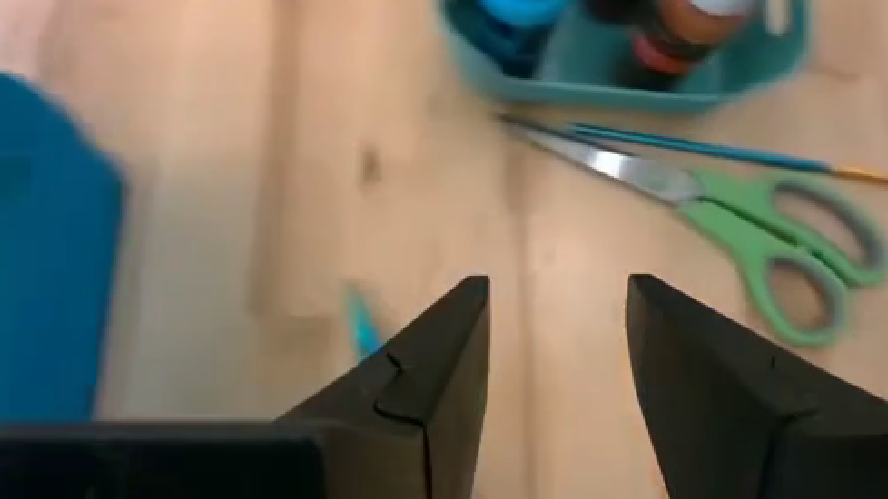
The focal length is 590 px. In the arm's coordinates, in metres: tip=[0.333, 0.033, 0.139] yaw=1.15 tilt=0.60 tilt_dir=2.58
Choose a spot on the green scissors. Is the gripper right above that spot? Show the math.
Green scissors: pixel (727, 205)
Where the gripper would land: (499, 322)
Offset right in the picture: about 0.107 m
Offset up in the picture: about 0.054 m
Picture right, in the arm's axes = (cos(yaw), sin(yaw)) = (cos(1.15), sin(1.15)) = (0.408, 0.913)
Picture up, in the arm's axes = (-sin(yaw), cos(yaw)) = (-0.913, 0.408)
Move = offset right * picture right + offset up * picture up = 0.107 * (0.408, 0.913) + 0.054 * (-0.913, 0.408) = (-0.006, 0.120) m
Target = tip + move = (0.333, 0.033) + (-0.006, 0.120) = (0.327, 0.153) m
Distance to move = sqrt((-0.006)^2 + 0.120^2) = 0.120 m
Lined up (within 0.02 m)? 0.120 >= 0.02, so no
